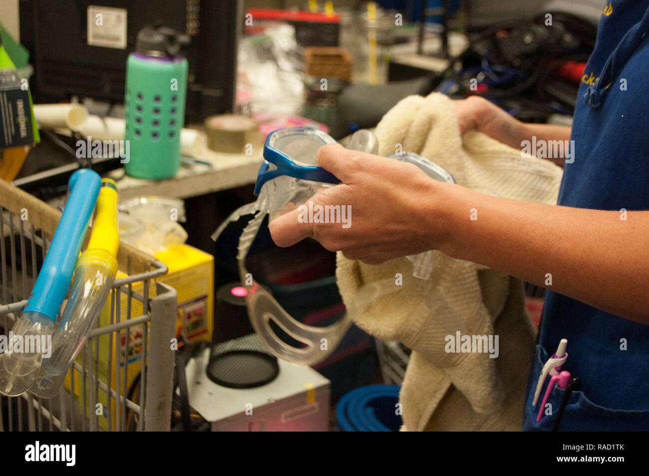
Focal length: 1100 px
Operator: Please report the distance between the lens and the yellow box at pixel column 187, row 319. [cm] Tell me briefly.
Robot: 175 centimeters.
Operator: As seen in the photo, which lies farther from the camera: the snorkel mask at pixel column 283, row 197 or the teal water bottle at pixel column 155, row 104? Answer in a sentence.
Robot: The teal water bottle is the farther one.
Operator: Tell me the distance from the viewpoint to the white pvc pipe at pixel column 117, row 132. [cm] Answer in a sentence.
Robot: It's roughly 189 centimeters from the lens.
